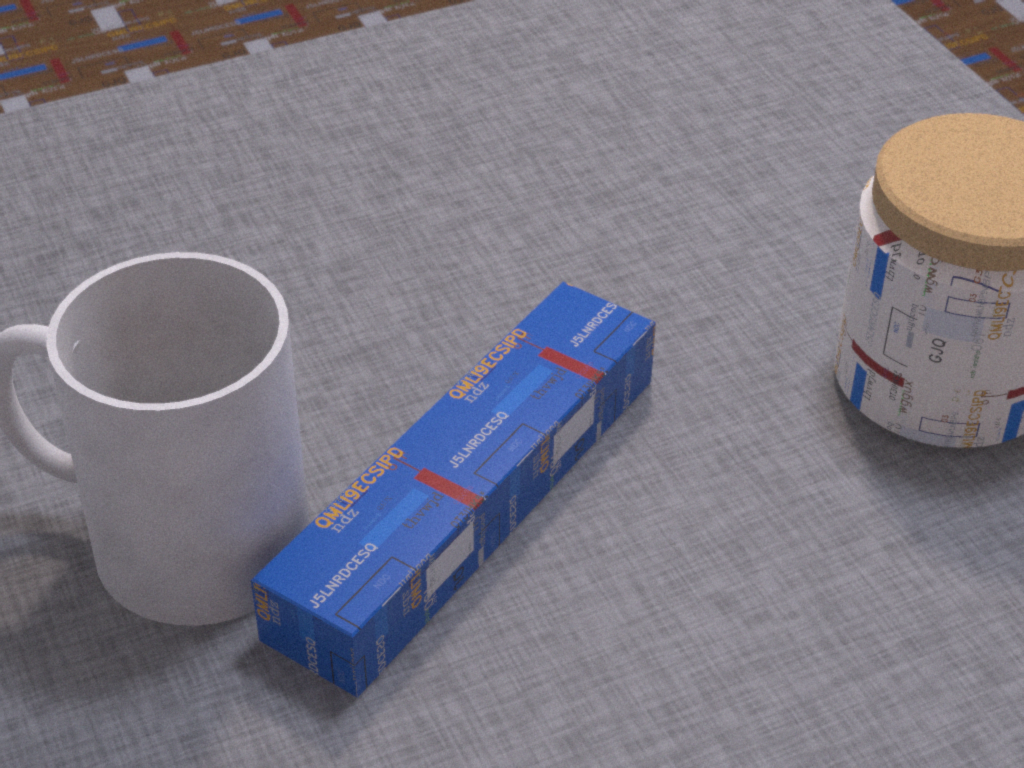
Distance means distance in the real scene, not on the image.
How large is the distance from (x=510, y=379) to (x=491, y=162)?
18.8 centimetres

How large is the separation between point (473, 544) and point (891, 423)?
0.175m

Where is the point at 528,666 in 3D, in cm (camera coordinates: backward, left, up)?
(-63.3, -0.6, -9.8)

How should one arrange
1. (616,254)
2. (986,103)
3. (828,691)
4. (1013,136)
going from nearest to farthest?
(828,691)
(1013,136)
(616,254)
(986,103)

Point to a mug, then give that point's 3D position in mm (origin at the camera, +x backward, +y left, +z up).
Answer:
(173, 464), at (-590, 109, -26)

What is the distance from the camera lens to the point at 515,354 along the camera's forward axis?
70.0 cm

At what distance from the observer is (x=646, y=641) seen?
0.641m

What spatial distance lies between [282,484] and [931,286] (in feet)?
0.794

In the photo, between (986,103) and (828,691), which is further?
(986,103)

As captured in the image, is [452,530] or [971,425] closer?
[452,530]

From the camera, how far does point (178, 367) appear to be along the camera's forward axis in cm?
66.3

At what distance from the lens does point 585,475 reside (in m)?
0.700

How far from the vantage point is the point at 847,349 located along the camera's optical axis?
715 millimetres

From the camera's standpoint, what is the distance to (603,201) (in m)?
0.827

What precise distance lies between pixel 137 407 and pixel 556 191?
12.09 inches

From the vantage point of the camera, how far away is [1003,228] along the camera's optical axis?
0.645 metres

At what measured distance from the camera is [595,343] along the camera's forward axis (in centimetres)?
70.5

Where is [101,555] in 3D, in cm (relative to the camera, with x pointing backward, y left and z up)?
(-64.2, 14.4, -6.0)
